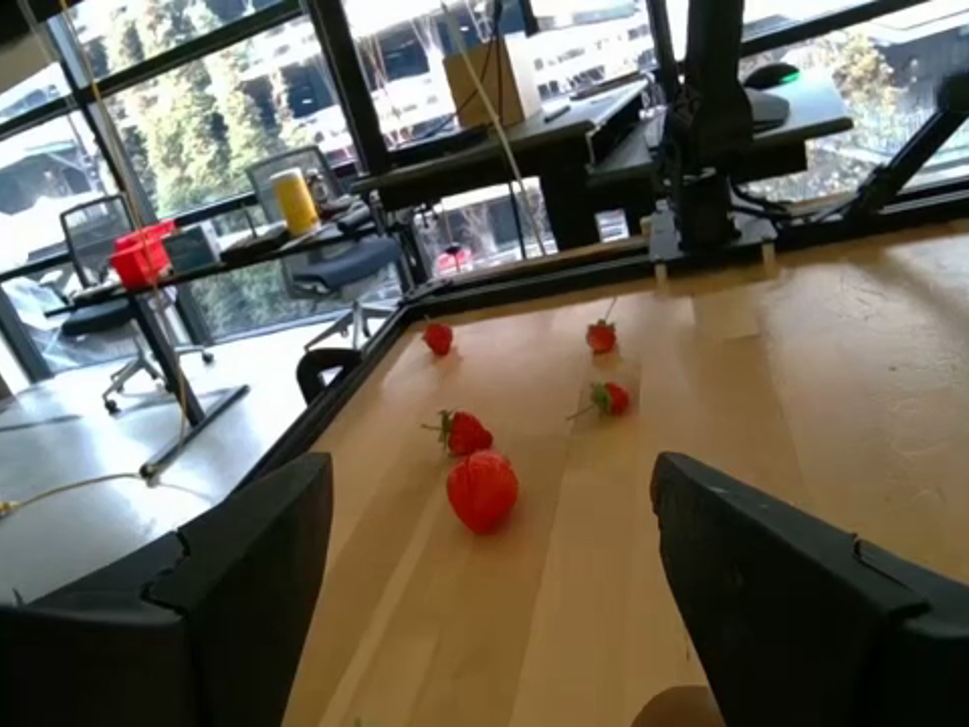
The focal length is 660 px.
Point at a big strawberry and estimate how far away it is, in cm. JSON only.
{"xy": [483, 477], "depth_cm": 40.3}
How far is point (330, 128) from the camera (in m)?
3.232
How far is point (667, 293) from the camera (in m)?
0.675
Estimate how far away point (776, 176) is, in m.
0.906
